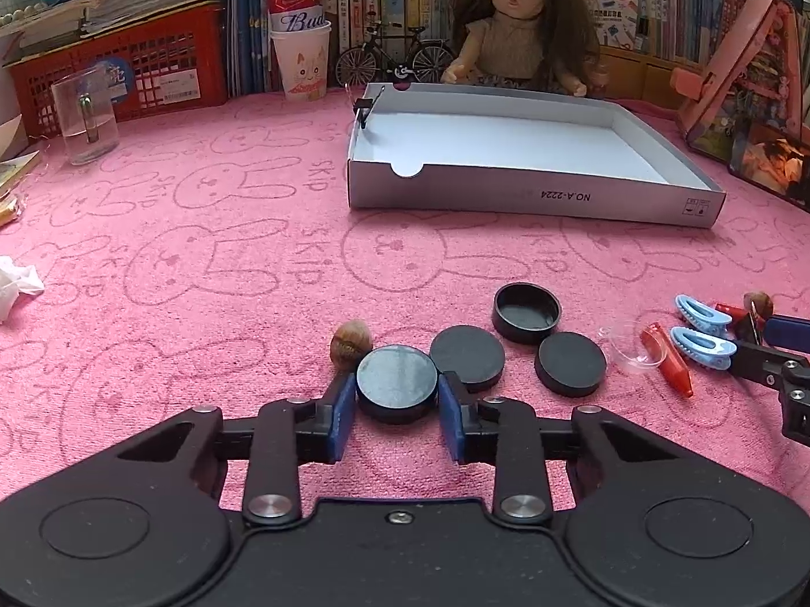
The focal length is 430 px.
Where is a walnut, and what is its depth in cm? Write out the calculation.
Position in the image: (350, 342)
Opposite edges: (333, 364), (365, 325)
Apparent size = sqrt((365 - 333)**2 + (364 - 325)**2) = 50 px
Real size ~ 2.2 cm
Distance = focal length * real size / apparent size = 430 * 2.2 / 50 = 18.9 cm
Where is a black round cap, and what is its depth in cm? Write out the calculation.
Position in the image: (397, 382)
Opposite edges: (397, 344), (397, 424)
Apparent size = 424 - 344 = 80 px
Real size ~ 3.3 cm
Distance = focal length * real size / apparent size = 430 * 3.3 / 80 = 17.7 cm
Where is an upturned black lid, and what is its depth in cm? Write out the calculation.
Position in the image: (526, 313)
Opposite edges: (493, 307), (559, 320)
Apparent size = sqrt((559 - 493)**2 + (320 - 307)**2) = 67 px
Real size ~ 3.4 cm
Distance = focal length * real size / apparent size = 430 * 3.4 / 67 = 21.8 cm
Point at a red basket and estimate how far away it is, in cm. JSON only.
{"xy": [124, 70], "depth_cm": 48.1}
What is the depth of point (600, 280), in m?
0.241
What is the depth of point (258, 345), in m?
0.197
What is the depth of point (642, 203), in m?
0.285
